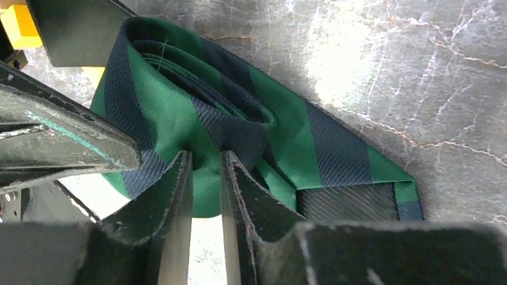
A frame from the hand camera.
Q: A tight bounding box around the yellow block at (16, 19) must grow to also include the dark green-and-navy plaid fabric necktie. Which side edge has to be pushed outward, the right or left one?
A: right
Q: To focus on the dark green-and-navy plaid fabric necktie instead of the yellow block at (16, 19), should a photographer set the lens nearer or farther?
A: nearer
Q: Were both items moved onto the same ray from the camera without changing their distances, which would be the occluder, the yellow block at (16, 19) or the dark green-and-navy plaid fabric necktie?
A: the dark green-and-navy plaid fabric necktie
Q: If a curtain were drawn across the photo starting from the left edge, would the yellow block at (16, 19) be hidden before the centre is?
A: yes
